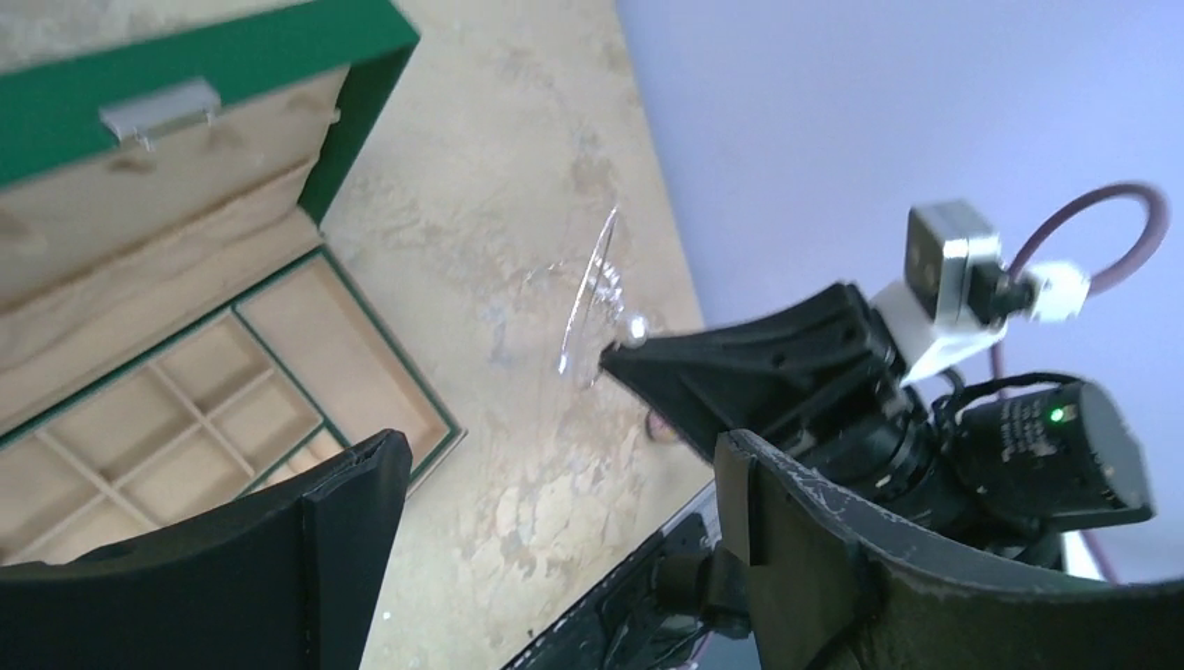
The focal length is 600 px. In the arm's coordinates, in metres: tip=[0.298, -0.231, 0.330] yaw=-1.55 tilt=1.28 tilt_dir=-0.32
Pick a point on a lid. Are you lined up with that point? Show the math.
Lid: at (154, 126)
Spot straight below the gripper: (188, 488)
Error right in the picture ≈ -0.083 m
Error up in the picture ≈ 0.091 m
Picture right, in the arm's axes = (cos(yaw), sin(yaw)) = (cos(-1.55), sin(-1.55)) = (0.021, -1.000)
Picture up, in the arm's axes = (-sin(yaw), cos(yaw)) = (1.000, 0.021)
Move = error right × picture right + error up × picture up = -0.083 × (0.021, -1.000) + 0.091 × (1.000, 0.021) = (0.089, 0.085) m
Target = tip + move = (0.298, -0.231) + (0.089, 0.085) = (0.387, -0.146) m
Length of the move = √(0.089² + 0.085²) = 0.123 m
Lined up (within 0.02 m)? 0.123 ≥ 0.02, so no
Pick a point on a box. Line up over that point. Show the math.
Box: at (203, 362)
Spot straight below the gripper: (188, 488)
Error right in the picture ≈ -0.016 m (as if seen from straight overhead; perspective puts the point's pixel right of the landing spot)
Error up in the picture ≈ 0.066 m
Picture right, in the arm's axes = (cos(yaw), sin(yaw)) = (cos(-1.55), sin(-1.55)) = (0.021, -1.000)
Picture up, in the arm's axes = (-sin(yaw), cos(yaw)) = (1.000, 0.021)
Move = error right × picture right + error up × picture up = -0.016 × (0.021, -1.000) + 0.066 × (1.000, 0.021) = (0.066, 0.017) m
Target = tip + move = (0.298, -0.231) + (0.066, 0.017) = (0.364, -0.214) m
Length of the move = √(0.066² + 0.017²) = 0.068 m
Lined up to begin with (within 0.02 m)? 0.068 ≥ 0.02, so no
